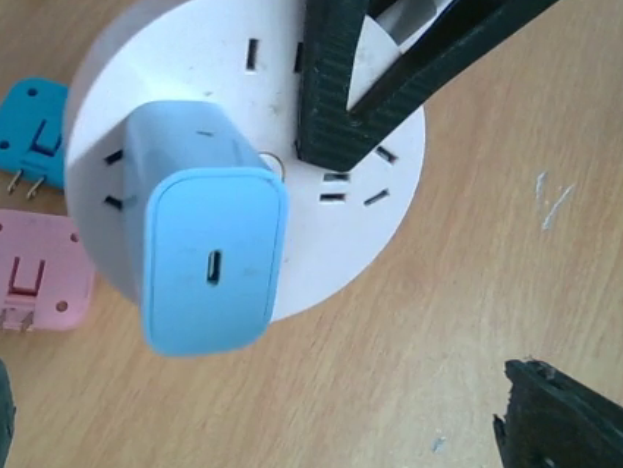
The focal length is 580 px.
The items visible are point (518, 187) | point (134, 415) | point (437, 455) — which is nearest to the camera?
point (134, 415)

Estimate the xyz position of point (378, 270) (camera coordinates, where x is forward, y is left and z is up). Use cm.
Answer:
(33.9, -3.8, -2.0)

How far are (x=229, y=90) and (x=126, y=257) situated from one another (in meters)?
0.05

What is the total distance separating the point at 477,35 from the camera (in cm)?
13.6

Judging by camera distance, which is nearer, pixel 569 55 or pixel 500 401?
pixel 500 401

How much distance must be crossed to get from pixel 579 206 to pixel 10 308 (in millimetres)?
347

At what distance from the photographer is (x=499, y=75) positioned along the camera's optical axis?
0.41 metres

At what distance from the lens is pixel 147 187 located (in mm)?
101

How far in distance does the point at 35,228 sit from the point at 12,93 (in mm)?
82

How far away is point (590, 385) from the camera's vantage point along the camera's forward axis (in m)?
0.35

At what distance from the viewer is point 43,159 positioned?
0.29 metres

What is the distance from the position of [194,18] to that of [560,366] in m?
0.31

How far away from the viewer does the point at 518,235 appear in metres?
0.37

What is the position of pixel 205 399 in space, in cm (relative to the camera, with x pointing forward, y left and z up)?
(29.1, 5.4, -8.3)

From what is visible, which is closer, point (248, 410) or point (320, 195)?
point (320, 195)

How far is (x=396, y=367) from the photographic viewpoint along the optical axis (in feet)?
1.06

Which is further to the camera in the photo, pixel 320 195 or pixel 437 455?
pixel 437 455

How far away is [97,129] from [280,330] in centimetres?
20.3

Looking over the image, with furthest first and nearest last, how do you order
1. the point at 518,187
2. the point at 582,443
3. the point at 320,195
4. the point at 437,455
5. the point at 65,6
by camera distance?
the point at 518,187 > the point at 65,6 > the point at 437,455 > the point at 320,195 > the point at 582,443

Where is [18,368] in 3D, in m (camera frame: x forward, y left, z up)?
(0.272, 0.144, -0.066)

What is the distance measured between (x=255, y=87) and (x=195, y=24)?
22 mm

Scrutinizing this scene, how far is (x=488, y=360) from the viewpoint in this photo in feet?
1.11

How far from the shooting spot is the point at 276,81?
0.457ft
